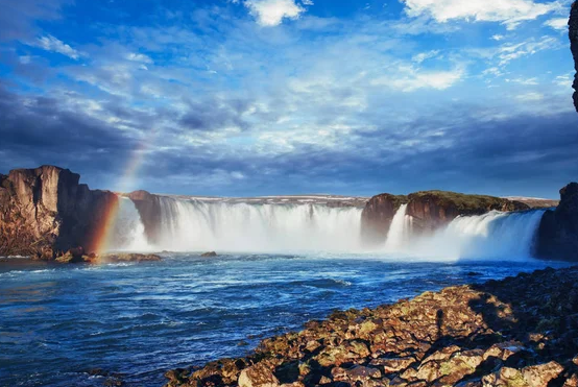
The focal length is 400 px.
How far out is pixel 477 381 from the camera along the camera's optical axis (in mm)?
6902

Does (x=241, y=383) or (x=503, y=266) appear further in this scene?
(x=503, y=266)

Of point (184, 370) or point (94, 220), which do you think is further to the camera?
point (94, 220)

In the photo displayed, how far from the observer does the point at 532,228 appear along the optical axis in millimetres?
43289

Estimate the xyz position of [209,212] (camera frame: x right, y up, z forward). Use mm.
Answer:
(-14781, -3478, 74824)

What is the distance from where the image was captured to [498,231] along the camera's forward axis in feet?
157

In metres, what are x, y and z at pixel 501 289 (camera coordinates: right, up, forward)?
(10.46, -4.73, 19.62)

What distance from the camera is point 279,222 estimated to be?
79212 millimetres

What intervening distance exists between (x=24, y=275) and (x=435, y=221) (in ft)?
174

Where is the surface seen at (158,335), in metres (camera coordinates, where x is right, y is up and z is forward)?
(-4.79, -5.20, 14.88)

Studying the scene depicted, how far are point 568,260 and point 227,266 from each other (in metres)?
34.9

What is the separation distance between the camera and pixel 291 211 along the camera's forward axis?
7963cm

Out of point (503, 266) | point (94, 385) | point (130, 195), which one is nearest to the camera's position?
point (94, 385)

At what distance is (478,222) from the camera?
51367mm

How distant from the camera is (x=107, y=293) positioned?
25.1 m

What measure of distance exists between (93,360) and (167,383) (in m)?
3.87

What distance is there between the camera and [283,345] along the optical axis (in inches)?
469

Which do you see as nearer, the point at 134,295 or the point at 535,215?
the point at 134,295

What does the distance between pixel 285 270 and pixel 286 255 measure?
20.5 metres

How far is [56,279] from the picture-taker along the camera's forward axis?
3320 centimetres

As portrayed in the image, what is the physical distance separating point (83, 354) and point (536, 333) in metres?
13.1

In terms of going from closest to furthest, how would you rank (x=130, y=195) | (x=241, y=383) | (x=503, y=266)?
(x=241, y=383) < (x=503, y=266) < (x=130, y=195)

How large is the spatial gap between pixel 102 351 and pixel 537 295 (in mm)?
16998
